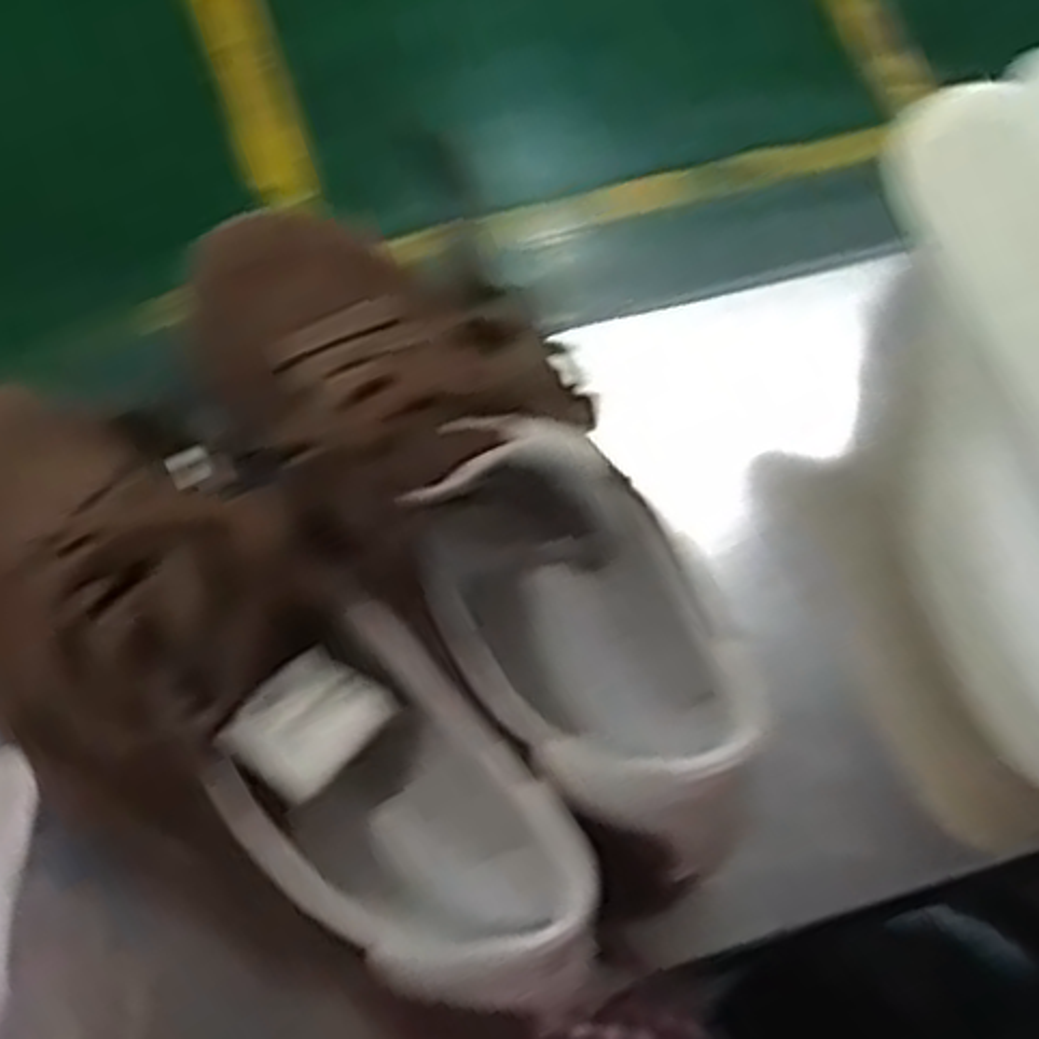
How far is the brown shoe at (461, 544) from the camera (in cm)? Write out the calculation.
Edges: (214, 226), (725, 854)
True span across the line of sight: about 25.8 cm
Apparent span = sqrt((725 - 214)^2 + (854 - 226)^2) = 810 px
Focal length: about 1460 px
Distance from the camera = focal length * true span / apparent span = 1460 * 25.8 / 810 = 46.5 cm
